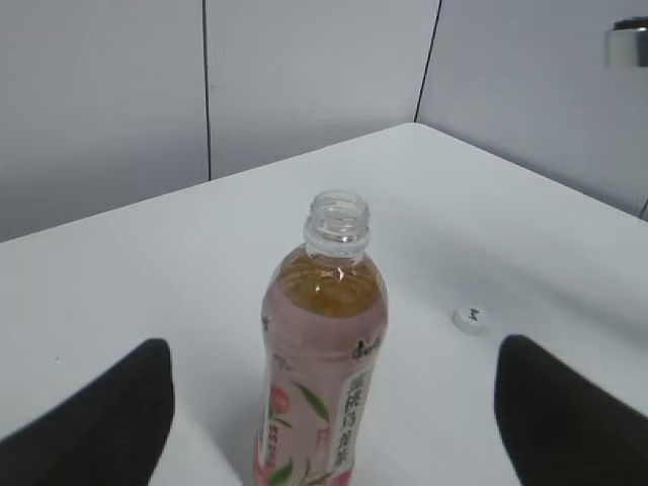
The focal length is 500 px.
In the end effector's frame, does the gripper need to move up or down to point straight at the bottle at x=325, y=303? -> down
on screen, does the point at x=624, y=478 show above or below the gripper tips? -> below
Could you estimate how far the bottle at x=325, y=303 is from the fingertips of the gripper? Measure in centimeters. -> approximately 10.8 cm
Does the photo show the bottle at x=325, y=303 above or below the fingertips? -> above
